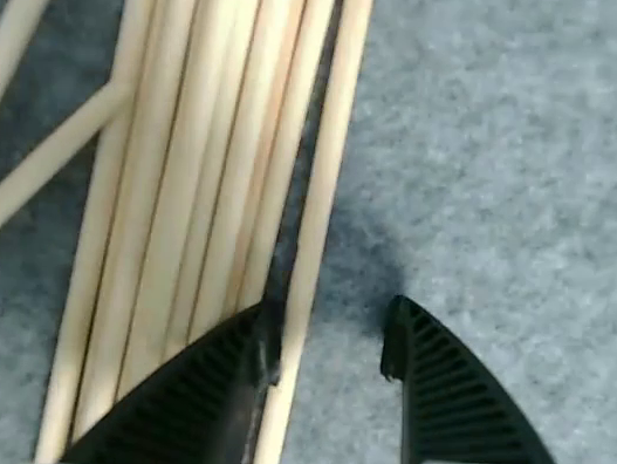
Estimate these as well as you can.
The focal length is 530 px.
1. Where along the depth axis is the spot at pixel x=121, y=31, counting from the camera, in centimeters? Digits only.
11
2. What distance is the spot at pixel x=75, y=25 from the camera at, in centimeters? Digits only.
11
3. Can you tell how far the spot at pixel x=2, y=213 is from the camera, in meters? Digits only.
0.11
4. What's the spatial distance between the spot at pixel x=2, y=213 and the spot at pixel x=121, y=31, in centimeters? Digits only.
4
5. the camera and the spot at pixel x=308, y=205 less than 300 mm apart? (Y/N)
Y
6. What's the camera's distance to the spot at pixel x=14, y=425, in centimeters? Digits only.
12
